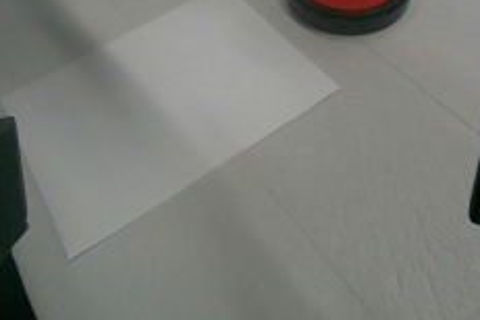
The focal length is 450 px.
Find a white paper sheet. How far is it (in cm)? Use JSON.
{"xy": [158, 107], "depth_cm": 23.2}
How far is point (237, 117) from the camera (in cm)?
22.2
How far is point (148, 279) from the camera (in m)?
0.183
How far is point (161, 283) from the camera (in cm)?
18.1
